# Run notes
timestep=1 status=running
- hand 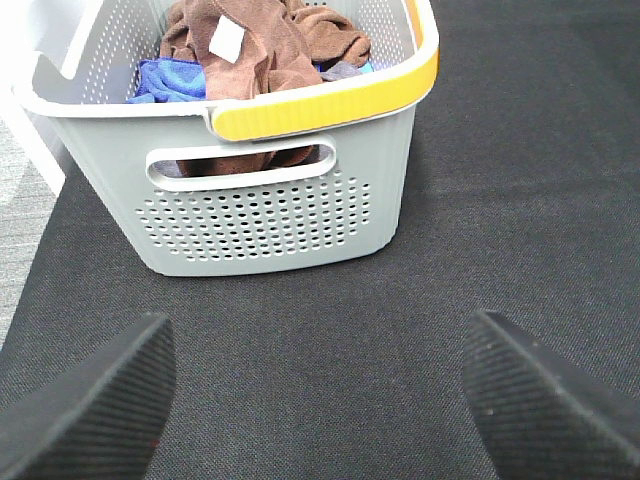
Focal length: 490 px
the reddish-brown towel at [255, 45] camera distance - 0.460 m
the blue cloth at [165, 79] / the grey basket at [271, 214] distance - 0.214 m
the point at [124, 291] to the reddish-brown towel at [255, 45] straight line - 0.251 m
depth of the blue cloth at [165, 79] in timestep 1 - 0.485 m
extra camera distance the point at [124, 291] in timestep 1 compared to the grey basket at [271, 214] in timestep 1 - 0.065 m
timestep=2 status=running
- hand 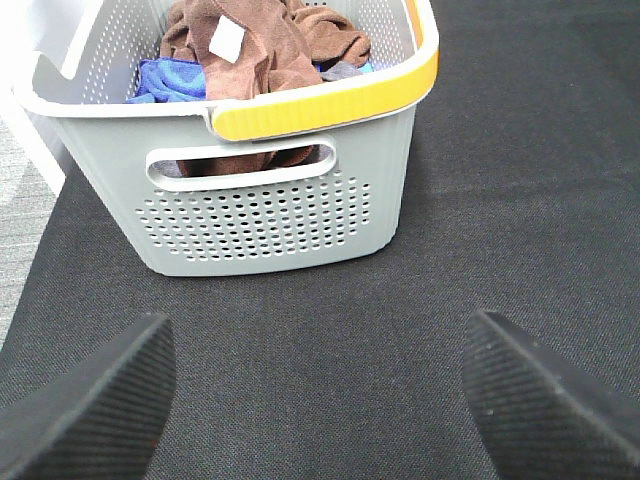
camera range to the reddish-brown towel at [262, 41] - 0.472 m
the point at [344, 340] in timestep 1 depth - 0.385 m
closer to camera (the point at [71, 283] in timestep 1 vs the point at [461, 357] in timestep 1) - the point at [461, 357] in timestep 1
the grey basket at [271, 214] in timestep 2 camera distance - 0.362 m
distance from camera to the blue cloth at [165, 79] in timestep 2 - 0.485 m
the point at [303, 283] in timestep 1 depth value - 0.421 m
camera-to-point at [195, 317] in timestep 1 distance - 0.406 m
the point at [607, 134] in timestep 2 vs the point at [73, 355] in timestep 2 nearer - the point at [73, 355] in timestep 2
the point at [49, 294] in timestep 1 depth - 0.431 m
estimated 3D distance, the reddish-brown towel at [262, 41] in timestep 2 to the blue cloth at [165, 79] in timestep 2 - 0.102 m
